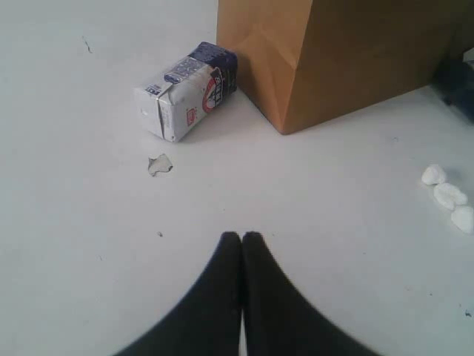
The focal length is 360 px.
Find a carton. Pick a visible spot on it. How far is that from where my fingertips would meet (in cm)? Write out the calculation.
Where the fingertips would meet: pixel (240, 258), depth ≈ 12.0 cm
Carton: pixel (186, 99), depth ≈ 30.7 cm
Forward = object depth - fingertip depth = 30.7 - 12.0 = 18.7 cm
Right of the fingertips ≈ -4.3 cm
Down from the fingertips ≈ -8.4 cm
Distance = √(forward² + right² + down²) = √(18.7² + (-4.3)² + (-8.4)²) = 20.9 cm
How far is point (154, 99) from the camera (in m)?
0.297
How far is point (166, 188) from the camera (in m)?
0.292
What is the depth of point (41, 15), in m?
0.484
